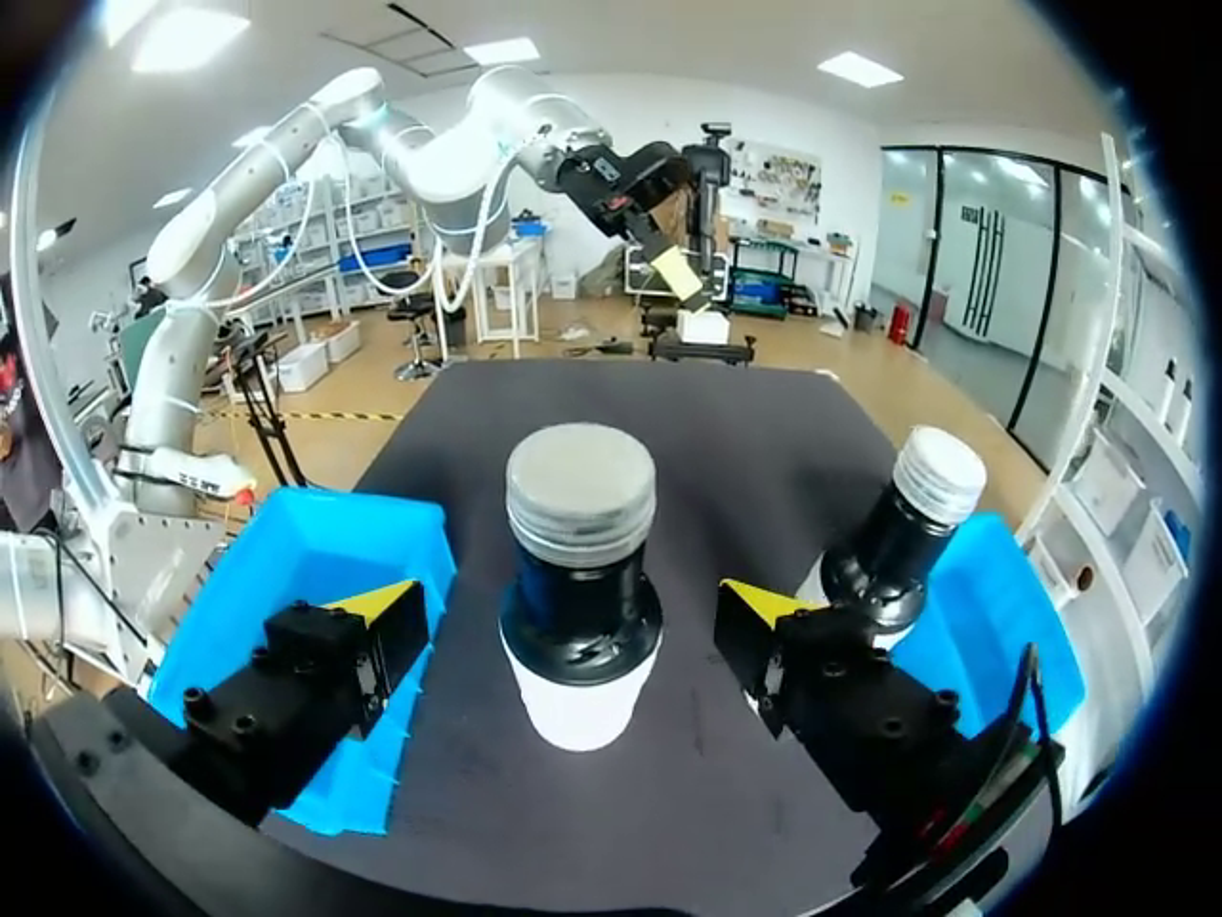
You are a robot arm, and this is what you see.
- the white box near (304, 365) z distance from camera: 2190 mm
